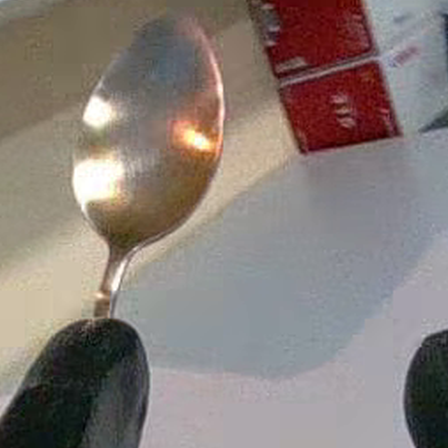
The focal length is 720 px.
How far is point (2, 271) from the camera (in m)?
0.700
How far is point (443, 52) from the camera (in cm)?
83.5
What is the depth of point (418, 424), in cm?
10.2
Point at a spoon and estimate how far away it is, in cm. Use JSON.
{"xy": [146, 158], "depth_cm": 19.3}
